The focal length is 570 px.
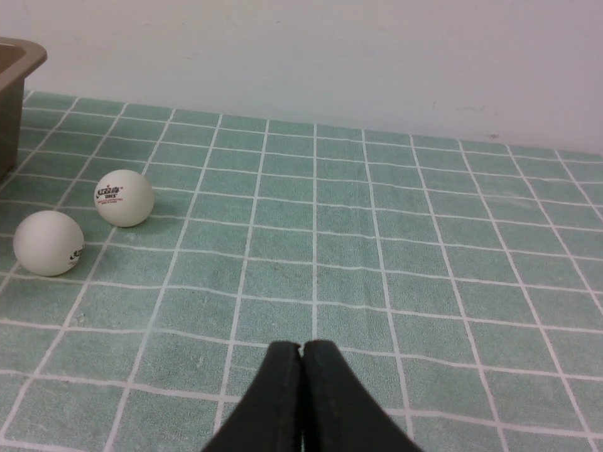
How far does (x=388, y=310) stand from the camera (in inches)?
14.10

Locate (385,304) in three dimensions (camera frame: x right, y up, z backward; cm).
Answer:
(5.3, -5.0, -36.2)

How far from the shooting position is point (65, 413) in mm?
271

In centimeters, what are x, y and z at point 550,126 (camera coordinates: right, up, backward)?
(24.6, 9.8, -57.5)

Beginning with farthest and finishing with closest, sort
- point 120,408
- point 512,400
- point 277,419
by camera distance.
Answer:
1. point 512,400
2. point 120,408
3. point 277,419

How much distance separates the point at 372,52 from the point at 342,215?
0.603 ft

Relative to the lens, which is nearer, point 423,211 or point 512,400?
point 512,400

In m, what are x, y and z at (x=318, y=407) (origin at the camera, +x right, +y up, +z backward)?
(0.003, -0.029, -0.092)

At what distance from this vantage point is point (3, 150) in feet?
1.377

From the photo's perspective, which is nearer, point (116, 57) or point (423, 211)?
point (423, 211)

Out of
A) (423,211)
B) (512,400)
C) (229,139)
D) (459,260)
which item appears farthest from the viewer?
(229,139)

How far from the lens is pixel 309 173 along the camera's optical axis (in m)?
0.494

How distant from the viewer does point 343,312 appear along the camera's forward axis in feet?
1.150

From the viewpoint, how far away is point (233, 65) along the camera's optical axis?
0.552 meters

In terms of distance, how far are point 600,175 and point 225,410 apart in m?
0.428

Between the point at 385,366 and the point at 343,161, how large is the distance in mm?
243

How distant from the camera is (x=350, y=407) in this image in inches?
3.44

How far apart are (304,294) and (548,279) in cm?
17.3

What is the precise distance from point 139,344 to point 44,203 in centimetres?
16.8

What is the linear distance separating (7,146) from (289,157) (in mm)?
229

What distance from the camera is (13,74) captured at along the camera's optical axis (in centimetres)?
38.1

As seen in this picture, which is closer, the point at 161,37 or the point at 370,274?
the point at 370,274

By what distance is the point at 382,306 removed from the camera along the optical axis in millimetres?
361
